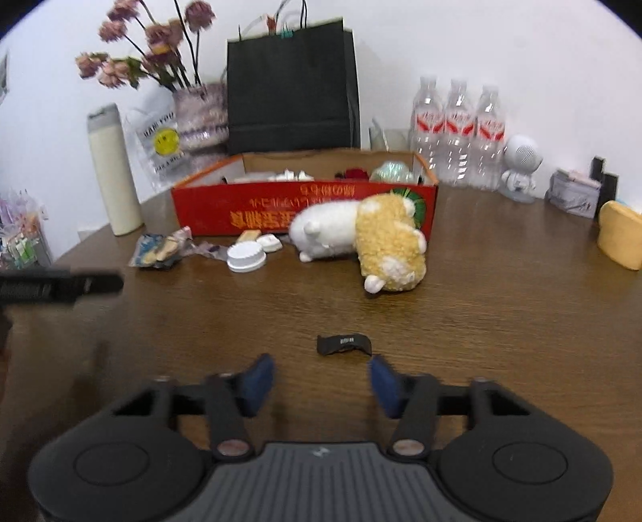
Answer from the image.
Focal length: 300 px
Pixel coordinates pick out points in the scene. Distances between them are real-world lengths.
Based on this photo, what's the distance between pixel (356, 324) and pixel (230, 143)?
Looks like 20.0 in.
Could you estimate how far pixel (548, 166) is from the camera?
18.9 in or so.
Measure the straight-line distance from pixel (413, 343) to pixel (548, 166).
roughly 23.9 in
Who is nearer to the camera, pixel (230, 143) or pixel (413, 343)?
Pixel (413, 343), I think.
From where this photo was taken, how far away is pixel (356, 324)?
Approximately 8.8 in.
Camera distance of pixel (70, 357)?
Roughly 7.7 in from the viewpoint.
